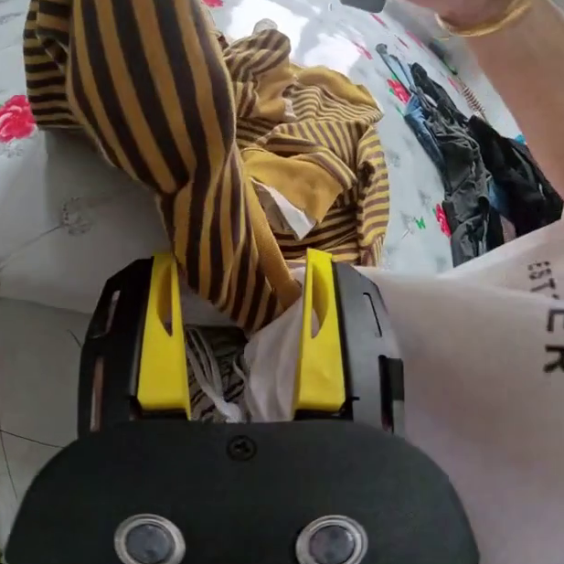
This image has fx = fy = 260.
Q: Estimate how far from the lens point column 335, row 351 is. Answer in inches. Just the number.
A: 3.1
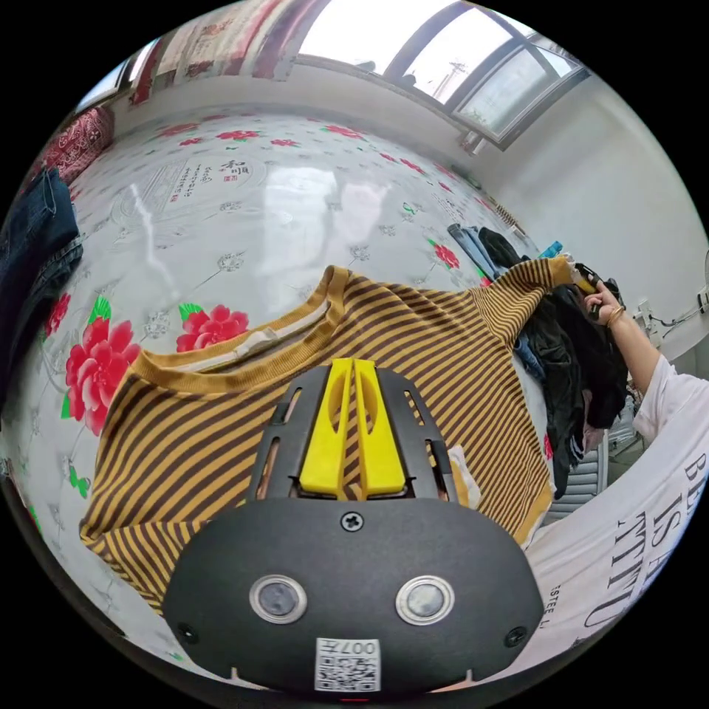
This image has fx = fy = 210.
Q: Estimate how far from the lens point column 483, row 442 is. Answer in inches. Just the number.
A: 9.4
